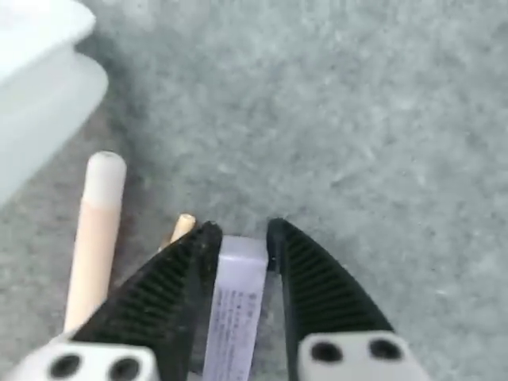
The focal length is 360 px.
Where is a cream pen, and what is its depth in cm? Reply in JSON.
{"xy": [99, 230], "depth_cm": 11.8}
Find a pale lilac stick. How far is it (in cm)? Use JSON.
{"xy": [234, 310], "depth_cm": 12.0}
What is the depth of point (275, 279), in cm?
13.0
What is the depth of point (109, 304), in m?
0.090
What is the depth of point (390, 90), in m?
0.112
